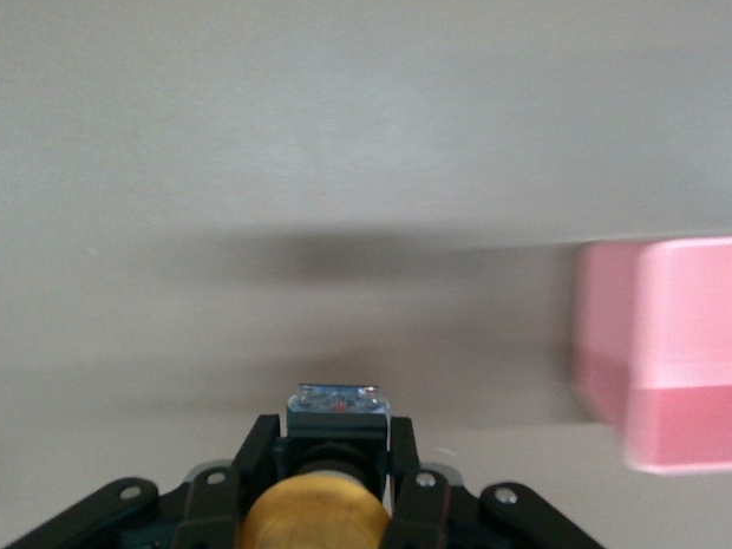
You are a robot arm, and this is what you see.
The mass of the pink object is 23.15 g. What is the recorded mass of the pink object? The recorded mass of the pink object is 23.15 g.
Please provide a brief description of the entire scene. The photo shows a plain, pale grey surface with soft, blurred shadows across it. Part of a black mechanical gripper with a golden rounded part and a clear tip is visible at the bottom. A pink, box-shaped object with rounded edges extends beyond the right edge of the photo.
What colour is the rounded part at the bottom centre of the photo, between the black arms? The rounded part is a golden yellow.
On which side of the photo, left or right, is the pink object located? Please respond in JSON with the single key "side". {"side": "right"}
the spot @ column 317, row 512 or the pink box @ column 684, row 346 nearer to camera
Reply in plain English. The spot @ column 317, row 512 is nearer.
